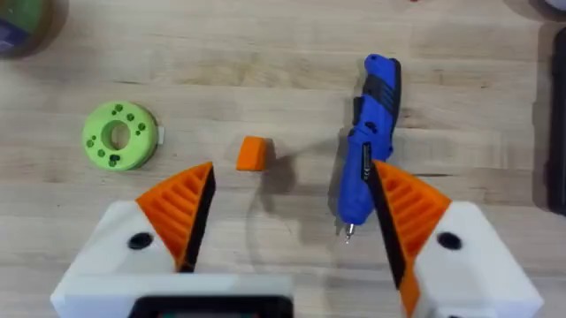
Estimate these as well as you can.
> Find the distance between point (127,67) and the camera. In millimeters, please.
Approximately 429 millimeters.
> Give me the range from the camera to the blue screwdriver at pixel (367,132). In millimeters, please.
Approximately 375 millimeters.
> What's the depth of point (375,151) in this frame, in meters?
Approximately 0.372 meters.
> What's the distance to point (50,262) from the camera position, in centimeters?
Approximately 42.0 centimeters.
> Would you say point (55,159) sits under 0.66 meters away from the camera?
Yes.
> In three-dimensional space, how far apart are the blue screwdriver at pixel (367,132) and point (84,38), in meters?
Approximately 0.393 meters.
